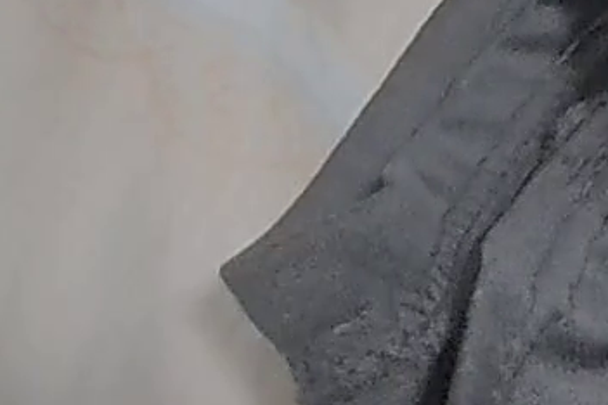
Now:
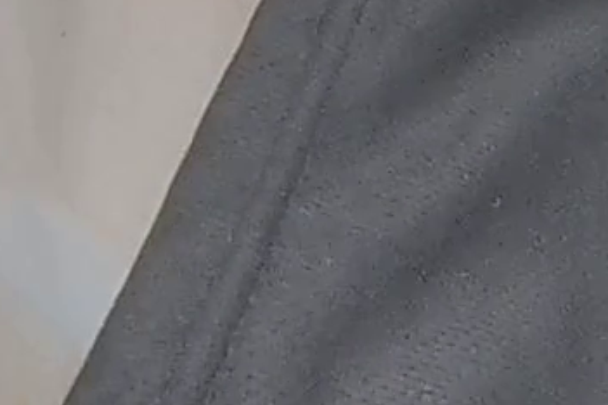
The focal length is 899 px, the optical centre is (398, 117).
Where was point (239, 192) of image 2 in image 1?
[470, 43]
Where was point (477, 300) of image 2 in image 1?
out of view
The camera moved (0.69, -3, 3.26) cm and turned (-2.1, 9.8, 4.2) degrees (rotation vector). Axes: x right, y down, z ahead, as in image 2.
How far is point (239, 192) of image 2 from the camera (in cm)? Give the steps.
Match in image 1: (470, 43)
Lens distortion: small
With the camera's turn undone = (470, 43) rotated by (2.1, -9.8, -4.2) degrees = (309, 10)
Shift in y = 10 - 192 = -182 px
Pixels from centre = 10 - 117 = -107 px
Depth = (focal length × move down - pixels from centre × move ahead) / shift = (899 × (-3) - (-107) × 3.26) / (-182) = (-2697 - (-348.82)) / (-182) = -2348.18 / (-182) = 12.9 cm
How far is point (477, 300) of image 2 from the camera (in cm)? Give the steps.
Match in image 1: out of view, so can't triangulate
Depth ≈ 13.5 cm
